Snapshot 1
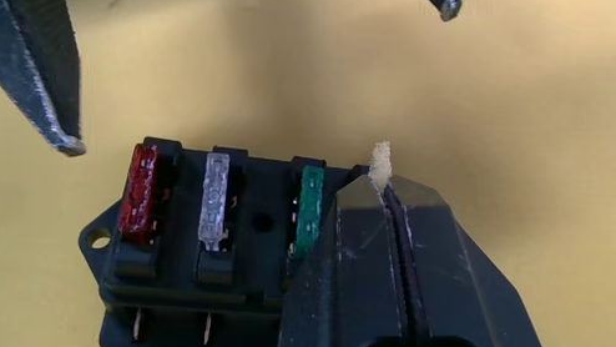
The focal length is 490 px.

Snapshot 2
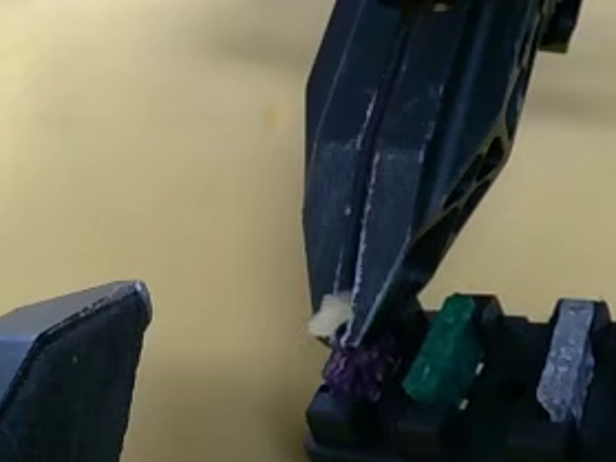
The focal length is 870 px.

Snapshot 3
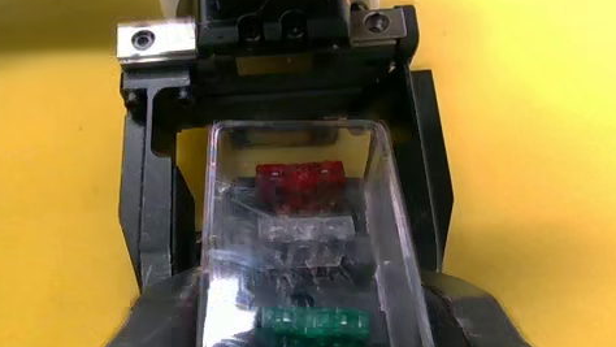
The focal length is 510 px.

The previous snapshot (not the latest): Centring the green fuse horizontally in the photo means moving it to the left.
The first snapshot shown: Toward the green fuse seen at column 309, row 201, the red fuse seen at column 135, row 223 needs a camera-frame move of 3.6 cm right, 0.4 cm up and 0.6 cm forward.
